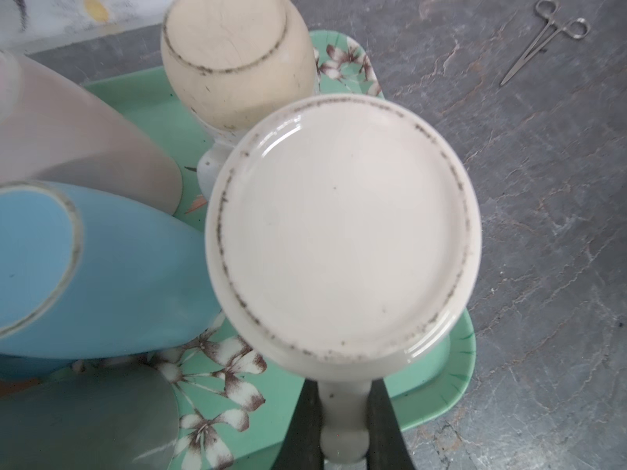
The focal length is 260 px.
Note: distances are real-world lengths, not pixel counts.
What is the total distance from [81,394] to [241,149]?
159 millimetres

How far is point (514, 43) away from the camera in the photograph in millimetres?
242

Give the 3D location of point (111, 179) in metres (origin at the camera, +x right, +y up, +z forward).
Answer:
(-0.121, 0.032, 0.177)

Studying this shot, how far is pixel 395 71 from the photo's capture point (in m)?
0.25

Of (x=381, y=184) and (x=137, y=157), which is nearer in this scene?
(x=381, y=184)

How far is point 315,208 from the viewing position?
0.240 ft

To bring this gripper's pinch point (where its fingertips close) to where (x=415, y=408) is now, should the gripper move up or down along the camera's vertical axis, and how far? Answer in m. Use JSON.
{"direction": "down", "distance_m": 0.056}

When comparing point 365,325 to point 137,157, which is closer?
point 365,325

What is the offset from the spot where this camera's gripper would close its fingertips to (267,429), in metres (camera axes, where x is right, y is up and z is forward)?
(-0.041, -0.071, 0.088)

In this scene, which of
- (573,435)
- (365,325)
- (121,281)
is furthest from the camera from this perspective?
(573,435)

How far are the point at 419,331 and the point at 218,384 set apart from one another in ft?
0.57

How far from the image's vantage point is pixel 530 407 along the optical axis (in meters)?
0.17

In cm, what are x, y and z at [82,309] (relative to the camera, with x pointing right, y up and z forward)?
(-8.5, -2.6, 11.1)

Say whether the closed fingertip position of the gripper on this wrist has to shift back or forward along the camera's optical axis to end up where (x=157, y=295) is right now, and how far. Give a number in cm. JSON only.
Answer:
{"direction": "forward", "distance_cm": 4.9}

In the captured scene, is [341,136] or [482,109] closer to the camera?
[341,136]

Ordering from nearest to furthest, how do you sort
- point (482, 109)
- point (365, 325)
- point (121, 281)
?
point (365, 325), point (121, 281), point (482, 109)

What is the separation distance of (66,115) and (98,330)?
104 mm

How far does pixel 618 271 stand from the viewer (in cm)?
18.0

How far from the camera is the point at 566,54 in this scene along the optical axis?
23.4cm

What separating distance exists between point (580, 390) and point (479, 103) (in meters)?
0.23

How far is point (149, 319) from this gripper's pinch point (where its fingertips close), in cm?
10.8

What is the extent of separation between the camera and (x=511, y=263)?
0.628 ft

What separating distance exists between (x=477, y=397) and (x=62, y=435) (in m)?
0.23

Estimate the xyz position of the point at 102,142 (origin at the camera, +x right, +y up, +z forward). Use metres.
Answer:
(-0.119, 0.050, 0.167)

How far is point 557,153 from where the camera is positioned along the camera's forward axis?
20.9cm

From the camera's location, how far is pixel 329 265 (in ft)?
0.23

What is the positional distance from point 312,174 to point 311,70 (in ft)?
0.37
